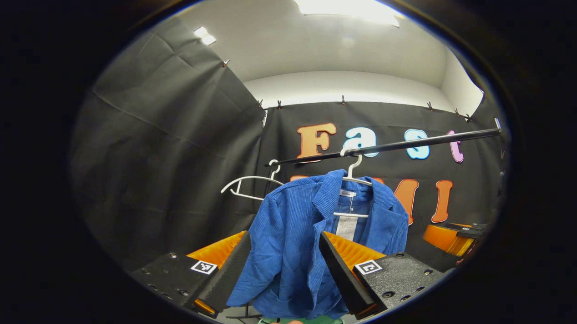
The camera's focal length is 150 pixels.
Depth to the spot at pixel [187, 236], please. Answer in cm. 50.2 centimetres
How far from the camera would you say the rail at [388, 146] is in cm? 26.6 centimetres
Of the spot at pixel [250, 264] and the spot at pixel [341, 141], which one is farther from the camera? the spot at pixel [341, 141]
Order the blue jacket at [297, 234] and the spot at pixel [402, 192] by distance to the camera: which is closest? the blue jacket at [297, 234]
What's the straight distance from the rail at [388, 146] over to the blue jacket at [297, 234] in cm? 29.7 centimetres
